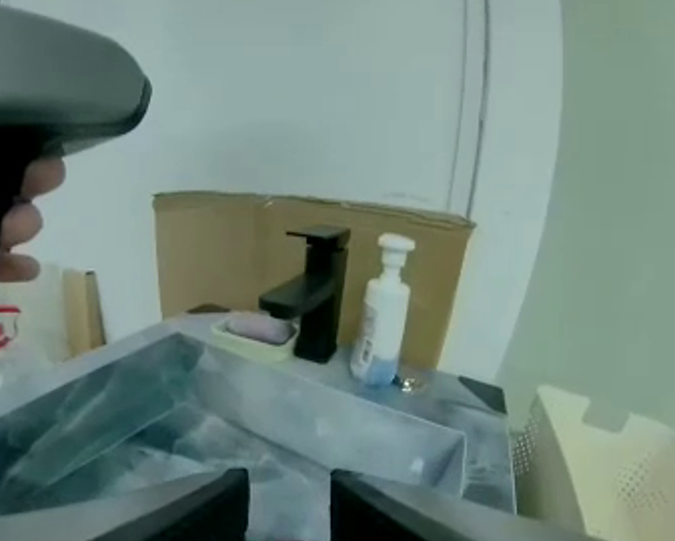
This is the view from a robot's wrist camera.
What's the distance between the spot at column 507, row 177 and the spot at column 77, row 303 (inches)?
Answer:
44.5
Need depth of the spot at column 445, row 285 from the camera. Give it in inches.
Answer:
15.8
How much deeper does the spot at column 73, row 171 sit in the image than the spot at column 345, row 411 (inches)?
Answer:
15.8
